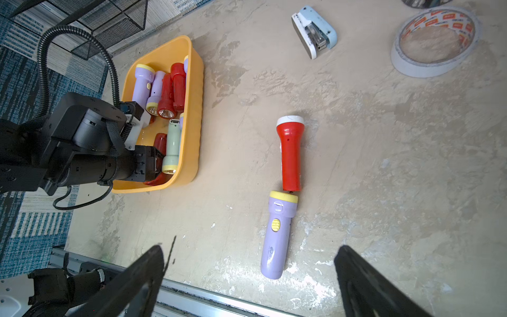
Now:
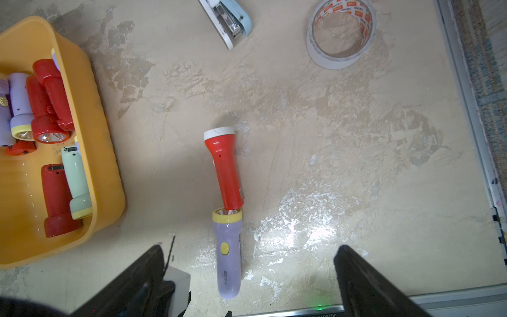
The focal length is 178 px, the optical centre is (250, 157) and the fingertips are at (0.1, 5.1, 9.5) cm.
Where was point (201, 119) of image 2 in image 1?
[275, 113]
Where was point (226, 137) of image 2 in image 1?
[297, 124]
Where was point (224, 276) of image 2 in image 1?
[270, 252]
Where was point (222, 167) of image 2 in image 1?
[288, 149]
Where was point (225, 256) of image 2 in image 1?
[274, 233]
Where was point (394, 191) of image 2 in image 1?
[499, 218]
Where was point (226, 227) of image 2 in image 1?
[281, 204]
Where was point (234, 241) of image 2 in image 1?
[285, 222]
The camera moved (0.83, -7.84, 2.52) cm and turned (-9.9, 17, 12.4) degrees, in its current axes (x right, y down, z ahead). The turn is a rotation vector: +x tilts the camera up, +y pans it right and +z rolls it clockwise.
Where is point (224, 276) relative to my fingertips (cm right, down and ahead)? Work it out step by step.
Same point in image 1: (270, 252)
Lens distortion: small
Without the rotation = (270, 252) rotated by (9.9, -17, -12.4) degrees = (233, 215)
Disparity in y = 215 - 276 = -61 px
Pixels from centre = 215 - 157 = 58 px
Depth = (focal length * move down - pixels from centre * move ahead) / disparity = (178 * (-7.84) - 58 * 2.52) / (-61) = (-1395.52 - 146.16) / (-61) = -1541.68 / (-61) = 25.3 cm
Right of the camera ≈ -3.7 cm
Down from the camera ≈ 15.8 cm
From the fingertips = (right, down, depth) - fingertips = (-3.7, 15.8, 25.3) - (0.1, 5.1, 9.5) = (-3.8, 10.7, 15.8) cm
Is that point where the fingertips would close? no
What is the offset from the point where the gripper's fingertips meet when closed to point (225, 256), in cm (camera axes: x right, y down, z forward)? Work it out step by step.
Same point in image 1: (274, 233)
Lens distortion: small
Without the rotation = (274, 233) rotated by (9.9, -17, -12.4) degrees = (233, 198)
Disparity in y = 198 - 256 = -58 px
Pixels from centre = 198 - 157 = 41 px
Depth = (focal length * move down - pixels from centre * move ahead) / disparity = (178 * (-7.84) - 41 * 2.52) / (-58) = (-1395.52 - 103.32) / (-58) = -1498.84 / (-58) = 25.8 cm
Right of the camera ≈ -3.6 cm
Down from the camera ≈ 13.4 cm
From the fingertips = (right, down, depth) - fingertips = (-3.6, 13.4, 25.8) - (0.1, 5.1, 9.5) = (-3.7, 8.3, 16.3) cm
Is that point where the fingertips would close? no
